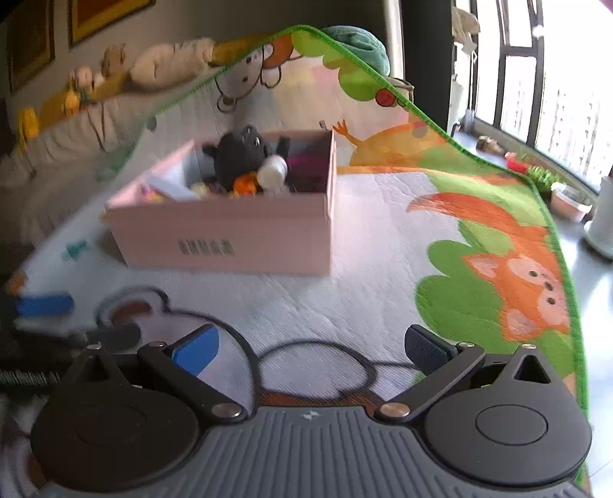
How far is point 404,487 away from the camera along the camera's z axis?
1.33 inches

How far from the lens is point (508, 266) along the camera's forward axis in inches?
8.68

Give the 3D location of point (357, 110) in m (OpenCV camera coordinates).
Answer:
(0.098, -0.312, 0.536)

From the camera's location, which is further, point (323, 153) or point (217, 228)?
point (323, 153)

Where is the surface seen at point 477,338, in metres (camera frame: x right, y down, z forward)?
(0.114, 0.055, 0.167)

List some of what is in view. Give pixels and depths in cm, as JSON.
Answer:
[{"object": "small white bottle", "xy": [272, 172], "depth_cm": 26.3}, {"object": "colourful play mat", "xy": [479, 248], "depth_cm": 24.3}, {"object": "pink cardboard box", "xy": [230, 236], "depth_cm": 20.9}, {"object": "black plush toy", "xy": [237, 157], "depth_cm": 28.6}]

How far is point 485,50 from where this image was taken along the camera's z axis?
2.208 meters

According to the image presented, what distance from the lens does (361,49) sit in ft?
1.884

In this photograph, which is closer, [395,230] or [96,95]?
[395,230]

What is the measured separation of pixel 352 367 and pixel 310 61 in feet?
1.892

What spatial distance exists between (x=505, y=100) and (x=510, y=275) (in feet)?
10.737

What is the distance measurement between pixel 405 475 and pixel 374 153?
584 millimetres

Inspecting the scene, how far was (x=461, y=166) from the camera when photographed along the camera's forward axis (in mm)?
470

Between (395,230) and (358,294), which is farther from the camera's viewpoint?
(395,230)

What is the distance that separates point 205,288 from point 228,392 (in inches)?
3.74

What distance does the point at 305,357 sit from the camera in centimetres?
16.8

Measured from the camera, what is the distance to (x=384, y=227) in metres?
0.276

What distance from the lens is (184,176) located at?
0.321 m
